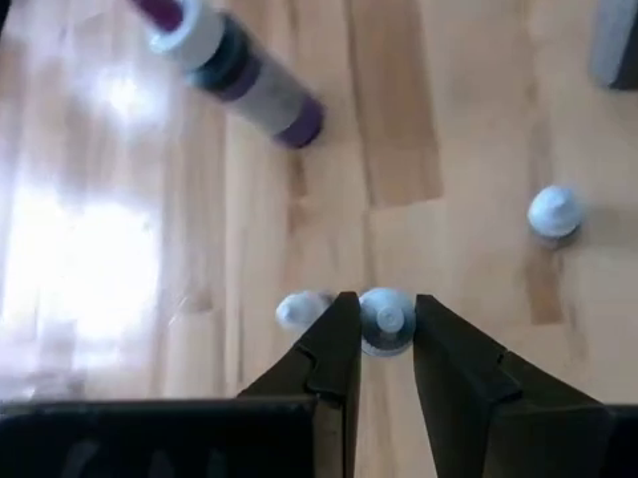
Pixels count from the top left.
Where along the depth axis is the purple bottle located at (237, 73), counting from the camera? Give it in m. Number only.

0.189

I want to know how far point (133, 247) is from the camera. Give it in m. Number only.

0.302

depth of point (468, 149)
Give it in m. Number only.

0.203

Range to point (108, 154)? Give it in m. Number only.

0.335

distance from camera to point (549, 333)? Give it in m. Number only.

0.172

Which sits closer to the camera, point (239, 377) or point (121, 344), in this frame?

point (239, 377)

